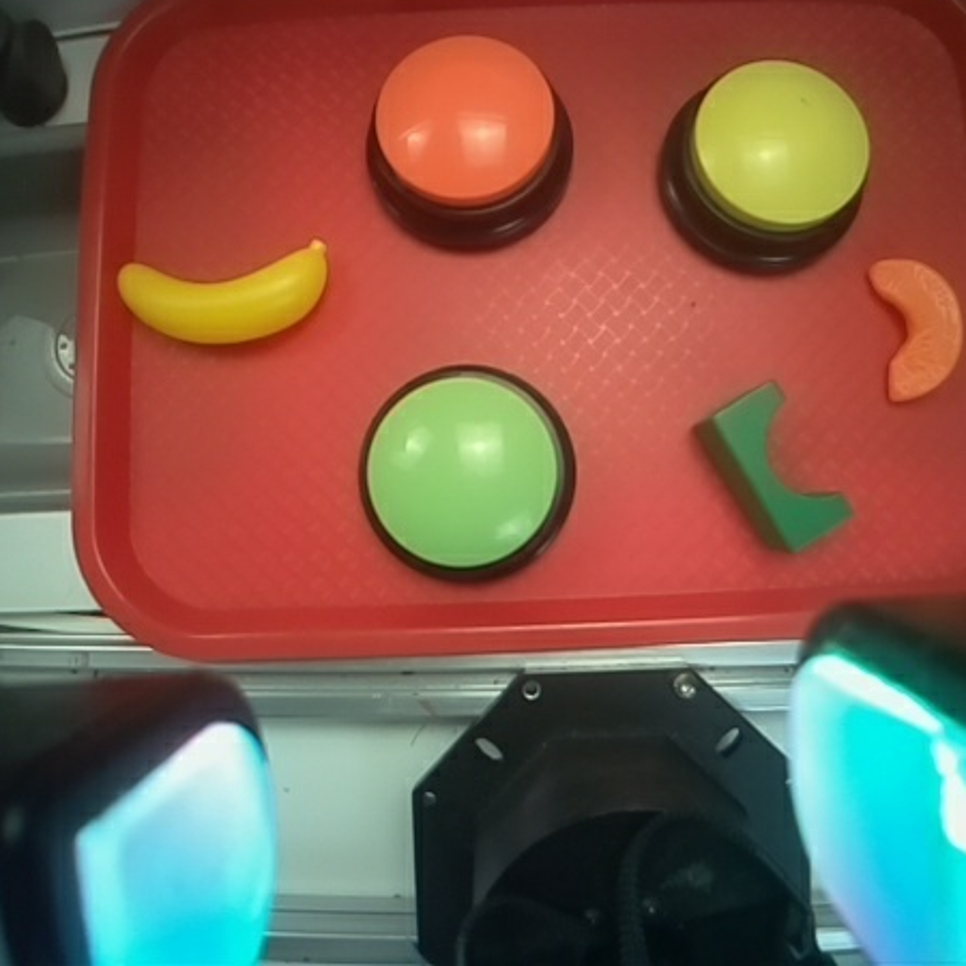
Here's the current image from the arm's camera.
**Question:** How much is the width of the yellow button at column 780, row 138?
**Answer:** About 6.3 centimeters

